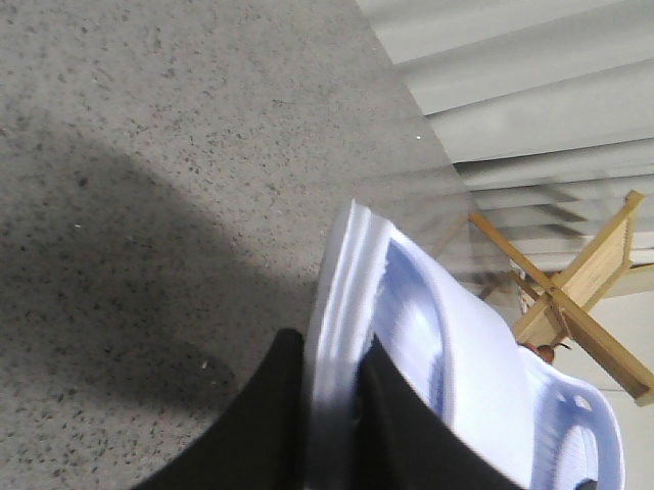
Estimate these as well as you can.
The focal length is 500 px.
Prompt: How far are point (97, 39) and point (41, 33) from each other, in millimeters? Return JSON.
Response: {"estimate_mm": 28}

Prompt: Check which of point (97, 39) and point (400, 355) is farther from the camera. Return JSON.
Response: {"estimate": "point (97, 39)"}

Prompt: camera to point (84, 61) distance pls
Give it in millimeters. Return JSON.
Response: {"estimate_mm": 223}

Prompt: Distance of point (22, 382) from the lens, in millimeters? Return JSON.
Response: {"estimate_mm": 190}

